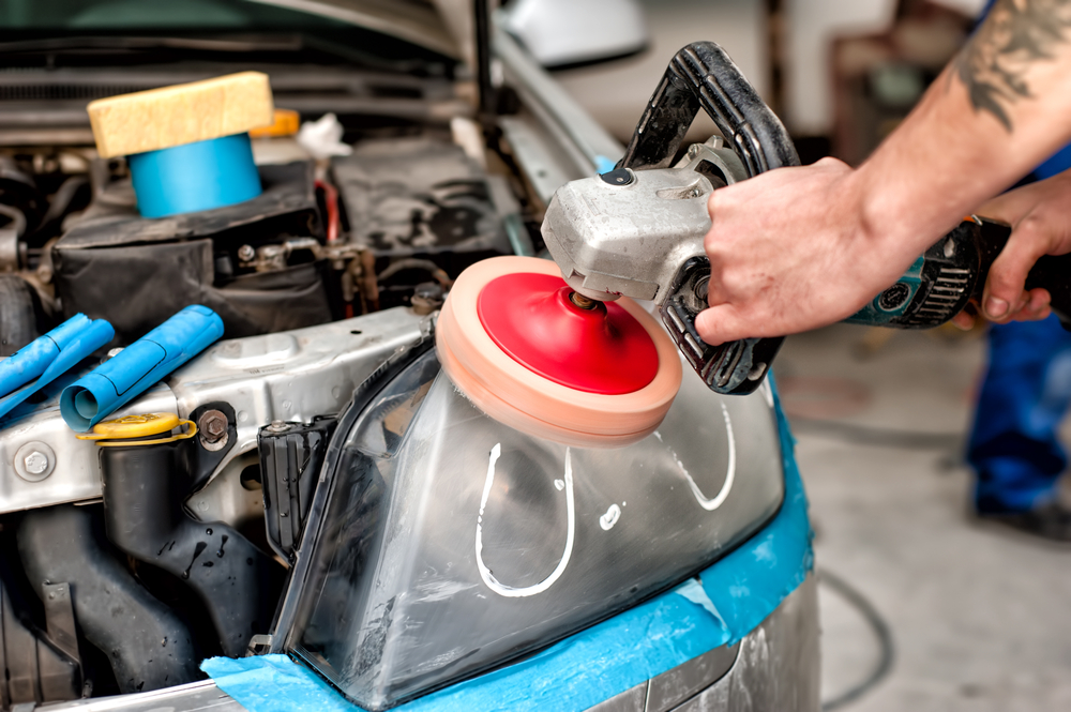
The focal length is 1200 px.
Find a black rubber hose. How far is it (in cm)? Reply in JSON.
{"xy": [186, 540], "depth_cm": 82.9}
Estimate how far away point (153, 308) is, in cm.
93.5
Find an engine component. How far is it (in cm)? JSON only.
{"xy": [194, 260], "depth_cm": 93.0}
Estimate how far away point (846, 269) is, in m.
0.708
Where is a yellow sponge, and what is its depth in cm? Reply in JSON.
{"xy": [182, 115], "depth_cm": 97.3}
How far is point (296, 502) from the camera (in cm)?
82.6
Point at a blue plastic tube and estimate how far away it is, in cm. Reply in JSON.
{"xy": [139, 366], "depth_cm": 80.5}
